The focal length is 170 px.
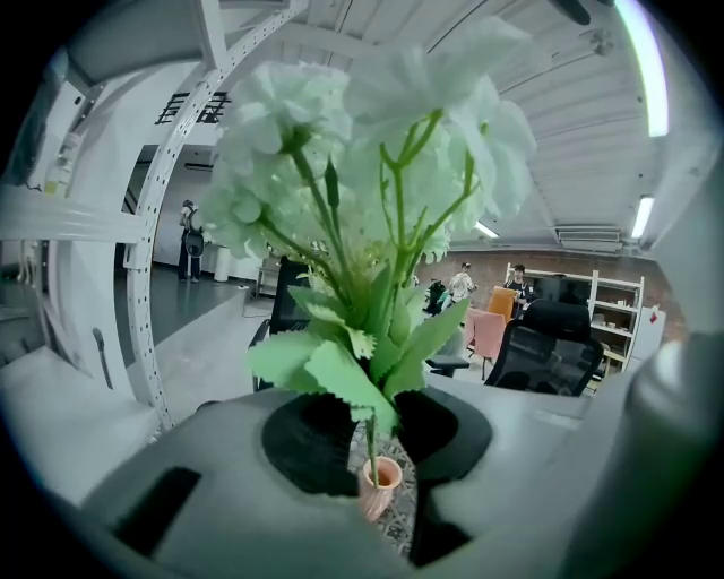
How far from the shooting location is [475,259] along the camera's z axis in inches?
171.80

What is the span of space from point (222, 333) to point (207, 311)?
311 mm

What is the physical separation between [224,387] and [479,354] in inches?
105.94

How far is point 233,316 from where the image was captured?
2070 millimetres

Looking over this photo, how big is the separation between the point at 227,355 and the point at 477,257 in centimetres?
564.5

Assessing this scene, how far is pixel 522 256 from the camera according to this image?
11.000 ft

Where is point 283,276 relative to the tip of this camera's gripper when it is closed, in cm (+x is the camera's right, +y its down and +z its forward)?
(-48.5, -11.1, 81.9)

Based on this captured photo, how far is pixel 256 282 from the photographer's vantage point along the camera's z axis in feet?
11.049

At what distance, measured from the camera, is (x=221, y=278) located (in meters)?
2.836

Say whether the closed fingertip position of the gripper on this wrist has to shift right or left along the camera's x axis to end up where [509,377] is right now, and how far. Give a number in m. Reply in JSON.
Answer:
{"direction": "right", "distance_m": 0.688}

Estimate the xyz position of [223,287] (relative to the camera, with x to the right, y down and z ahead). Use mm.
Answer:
(-2461, 25, 2449)

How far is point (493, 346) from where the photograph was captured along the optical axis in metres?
1.734

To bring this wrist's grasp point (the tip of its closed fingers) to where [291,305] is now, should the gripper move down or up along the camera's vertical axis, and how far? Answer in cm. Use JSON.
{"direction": "down", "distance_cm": 5.7}

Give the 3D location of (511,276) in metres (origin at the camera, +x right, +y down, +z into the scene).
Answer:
(3.472, -0.235, 3.330)

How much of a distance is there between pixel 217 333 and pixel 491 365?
3670mm

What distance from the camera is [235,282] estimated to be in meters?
3.070

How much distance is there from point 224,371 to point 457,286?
412.0cm

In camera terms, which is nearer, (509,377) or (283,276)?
(509,377)

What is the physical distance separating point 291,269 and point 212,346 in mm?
1311

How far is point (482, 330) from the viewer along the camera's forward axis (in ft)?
6.103

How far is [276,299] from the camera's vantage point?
88.7cm

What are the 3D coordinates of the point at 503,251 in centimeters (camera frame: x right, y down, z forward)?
(369.3, -93.2, 379.0)
